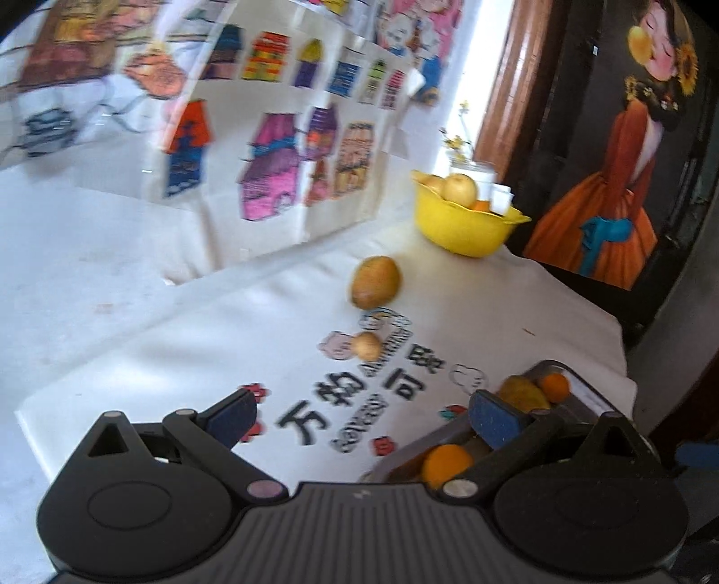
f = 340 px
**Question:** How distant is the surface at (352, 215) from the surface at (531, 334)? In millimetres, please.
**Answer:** The direct distance between the surface at (531, 334) and the surface at (352, 215) works out to 306 mm.

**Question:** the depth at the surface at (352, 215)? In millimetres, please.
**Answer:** In this image, the depth of the surface at (352, 215) is roughly 472 mm.

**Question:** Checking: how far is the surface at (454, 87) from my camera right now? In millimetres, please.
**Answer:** Seen from the camera, the surface at (454, 87) lies at a depth of 527 mm.

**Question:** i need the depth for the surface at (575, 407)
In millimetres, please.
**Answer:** The camera sees the surface at (575, 407) at a depth of 315 mm.

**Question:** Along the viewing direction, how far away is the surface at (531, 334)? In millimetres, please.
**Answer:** Seen from the camera, the surface at (531, 334) lies at a depth of 417 mm.

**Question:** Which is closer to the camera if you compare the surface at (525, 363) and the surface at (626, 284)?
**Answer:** Of the surface at (525, 363) and the surface at (626, 284), the shallower in depth is the surface at (525, 363).

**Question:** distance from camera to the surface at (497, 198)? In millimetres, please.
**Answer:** The surface at (497, 198) lies at roughly 552 mm from the camera.

